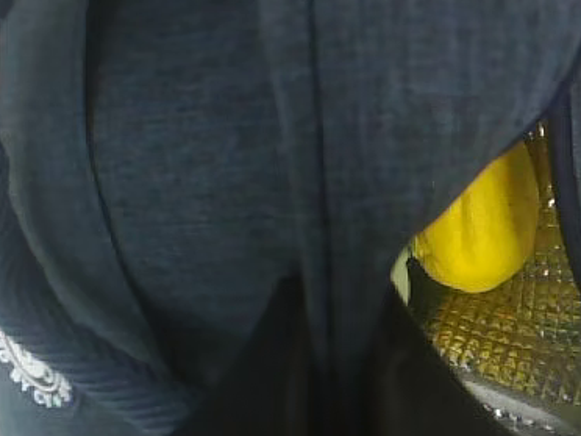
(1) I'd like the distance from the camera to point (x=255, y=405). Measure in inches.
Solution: About 3.3 inches
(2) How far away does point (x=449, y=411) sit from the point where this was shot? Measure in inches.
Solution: About 3.2 inches
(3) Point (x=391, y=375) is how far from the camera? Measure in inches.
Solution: About 3.5 inches
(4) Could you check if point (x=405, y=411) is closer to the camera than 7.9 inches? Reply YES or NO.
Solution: YES
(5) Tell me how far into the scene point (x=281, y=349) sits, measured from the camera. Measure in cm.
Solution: About 9.5 centimeters
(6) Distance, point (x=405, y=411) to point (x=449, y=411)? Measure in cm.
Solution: About 0.5 centimeters
